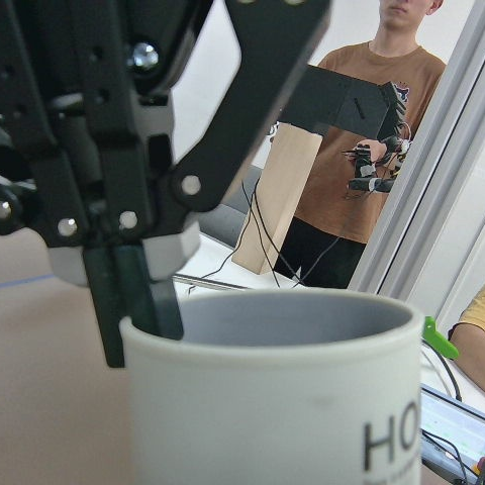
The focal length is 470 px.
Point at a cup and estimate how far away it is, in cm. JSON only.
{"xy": [286, 386], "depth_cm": 9.1}
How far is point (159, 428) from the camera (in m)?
0.109
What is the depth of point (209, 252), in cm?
130.1
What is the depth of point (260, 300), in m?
0.173
